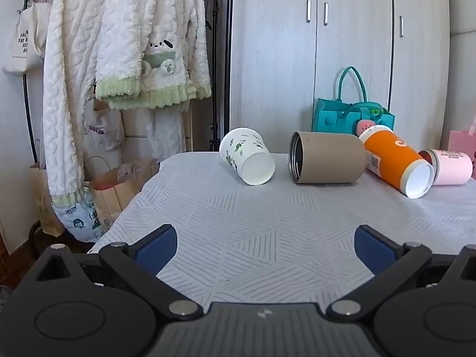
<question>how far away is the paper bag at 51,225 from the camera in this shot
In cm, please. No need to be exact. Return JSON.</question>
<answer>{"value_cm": 96}</answer>
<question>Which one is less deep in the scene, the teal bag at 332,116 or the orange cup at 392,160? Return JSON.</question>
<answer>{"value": "orange cup"}</answer>
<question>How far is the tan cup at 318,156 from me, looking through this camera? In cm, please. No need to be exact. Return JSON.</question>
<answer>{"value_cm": 37}</answer>
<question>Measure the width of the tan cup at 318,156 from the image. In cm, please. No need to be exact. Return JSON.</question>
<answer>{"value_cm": 7}</answer>
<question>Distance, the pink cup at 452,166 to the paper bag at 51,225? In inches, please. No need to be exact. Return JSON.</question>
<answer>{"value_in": 56}</answer>
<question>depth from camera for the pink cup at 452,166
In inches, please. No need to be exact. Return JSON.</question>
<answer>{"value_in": 15}</answer>
